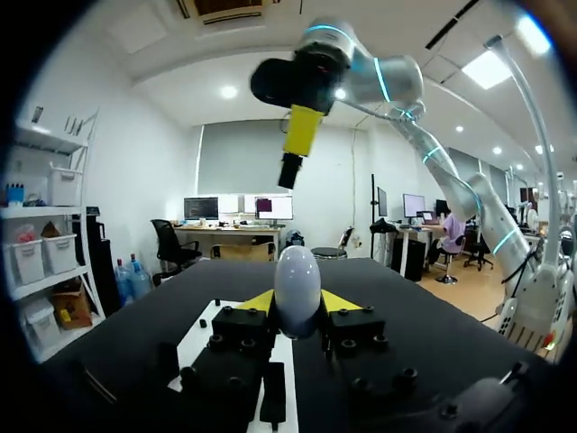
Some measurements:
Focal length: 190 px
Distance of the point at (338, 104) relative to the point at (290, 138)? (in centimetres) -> ~276.1 centimetres
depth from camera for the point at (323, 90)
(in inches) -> ~7.4 inches
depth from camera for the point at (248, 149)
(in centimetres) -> ~283.5 centimetres
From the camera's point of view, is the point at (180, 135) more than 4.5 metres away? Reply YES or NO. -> NO
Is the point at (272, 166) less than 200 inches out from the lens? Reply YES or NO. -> YES
